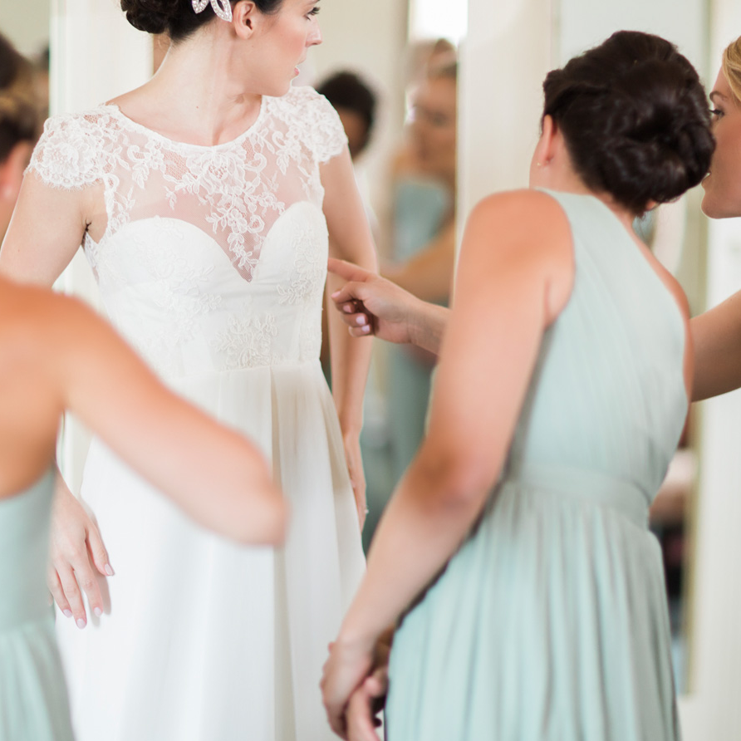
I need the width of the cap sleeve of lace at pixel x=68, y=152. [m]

0.11 m

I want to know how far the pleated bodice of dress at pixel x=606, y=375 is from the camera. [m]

1.90 m

